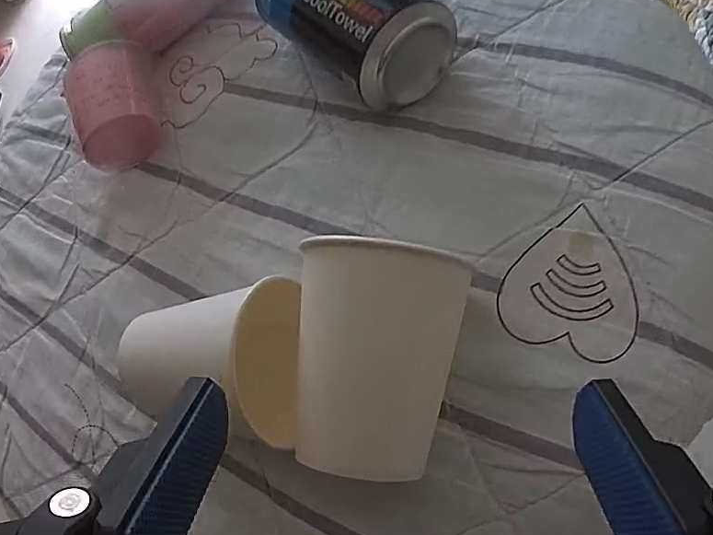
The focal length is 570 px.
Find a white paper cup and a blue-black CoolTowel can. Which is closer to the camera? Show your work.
White paper cup: at (379, 303), depth ≈ 20.6 cm
Blue-black CoolTowel can: at (363, 20), depth ≈ 25.8 cm
Comparison: 20.6 < 25.8
Closer to the camera: white paper cup
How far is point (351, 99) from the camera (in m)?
0.318
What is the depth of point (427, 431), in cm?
21.3
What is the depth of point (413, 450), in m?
0.209
